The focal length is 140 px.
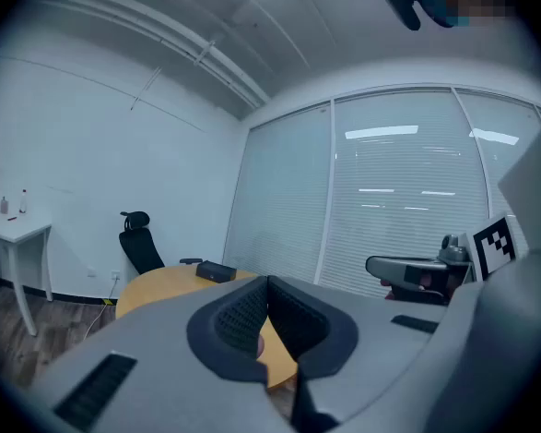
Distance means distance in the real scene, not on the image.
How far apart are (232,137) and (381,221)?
2.121 m

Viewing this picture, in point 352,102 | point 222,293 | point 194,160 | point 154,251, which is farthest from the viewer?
point 194,160

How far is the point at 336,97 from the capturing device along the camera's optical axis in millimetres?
1082

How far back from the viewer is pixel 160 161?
3.988 ft

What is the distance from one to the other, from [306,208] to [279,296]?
1.119 m

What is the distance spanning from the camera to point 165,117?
3.796ft

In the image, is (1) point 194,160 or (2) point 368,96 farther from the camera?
(1) point 194,160

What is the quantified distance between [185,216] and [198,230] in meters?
0.232

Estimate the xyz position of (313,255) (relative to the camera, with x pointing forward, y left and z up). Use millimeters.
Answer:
(1052, -338, -305)

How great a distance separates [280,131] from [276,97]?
78.6 cm

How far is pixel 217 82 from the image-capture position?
1.566 m

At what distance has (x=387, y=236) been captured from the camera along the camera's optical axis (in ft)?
2.490

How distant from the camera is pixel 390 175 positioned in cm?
78.8

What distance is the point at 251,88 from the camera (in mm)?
1511

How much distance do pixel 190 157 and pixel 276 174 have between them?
106.7 cm

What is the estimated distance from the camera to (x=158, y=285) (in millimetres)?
612

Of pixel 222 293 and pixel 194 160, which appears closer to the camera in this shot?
pixel 222 293

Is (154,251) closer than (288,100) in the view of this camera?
Yes

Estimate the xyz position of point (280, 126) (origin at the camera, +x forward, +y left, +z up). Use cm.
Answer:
(153.0, -12.9, 110.4)

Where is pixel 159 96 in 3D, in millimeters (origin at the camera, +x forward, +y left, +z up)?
(1038, 1308, 1400)

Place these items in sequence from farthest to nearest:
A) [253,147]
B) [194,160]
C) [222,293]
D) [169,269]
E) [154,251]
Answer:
1. [253,147]
2. [194,160]
3. [154,251]
4. [169,269]
5. [222,293]

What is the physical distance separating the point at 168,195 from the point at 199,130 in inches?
36.63

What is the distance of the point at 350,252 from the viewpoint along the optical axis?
88.9 cm
